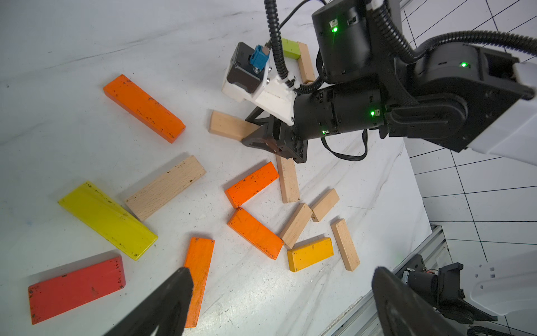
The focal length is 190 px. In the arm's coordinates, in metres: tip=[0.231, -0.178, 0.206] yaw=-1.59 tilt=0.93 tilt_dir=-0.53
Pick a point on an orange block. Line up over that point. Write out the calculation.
Orange block: pixel (200, 261)
Going straight down, the gripper lands at: (198, 249)
Gap right in the picture: about 0.003 m
Gap up in the picture: about -0.013 m
Picture right, in the arm's axes = (cos(yaw), sin(yaw)) = (cos(-1.59), sin(-1.59)) = (-0.019, -1.000)
Picture up, in the arm's axes = (-sin(yaw), cos(yaw)) = (1.000, -0.019)
Move = gap right * picture right + gap up * picture up = 0.003 * (-0.019, -1.000) + (-0.013) * (1.000, -0.019) = (-0.013, -0.003) m
New position = tip + move = (0.231, -0.178) + (-0.013, -0.003) = (0.218, -0.181) m
Distance to move = sqrt((-0.013)^2 + (-0.003)^2) = 0.013 m
Lined up to begin with (within 0.02 m)? 0.013 < 0.02, so yes
